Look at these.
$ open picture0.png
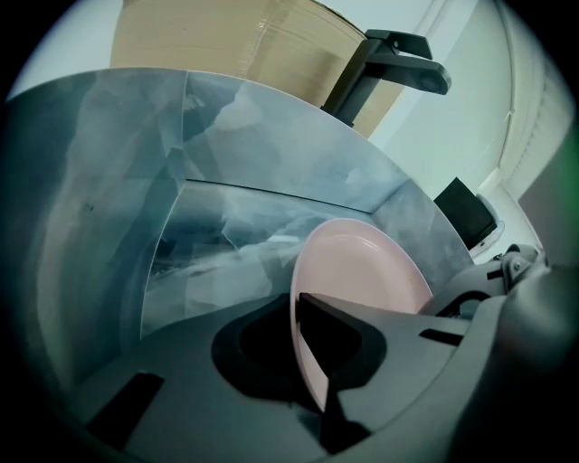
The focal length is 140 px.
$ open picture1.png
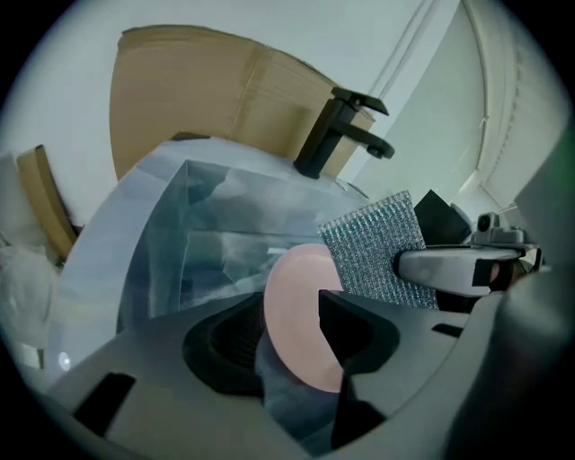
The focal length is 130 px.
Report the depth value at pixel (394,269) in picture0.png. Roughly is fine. around 17 centimetres
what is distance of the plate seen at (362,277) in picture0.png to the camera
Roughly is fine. around 15 centimetres
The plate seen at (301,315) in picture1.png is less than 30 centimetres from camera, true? yes
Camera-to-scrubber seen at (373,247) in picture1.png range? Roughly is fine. around 11 centimetres
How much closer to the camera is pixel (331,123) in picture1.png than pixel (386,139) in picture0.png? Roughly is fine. 11 centimetres
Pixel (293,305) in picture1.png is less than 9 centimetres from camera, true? no
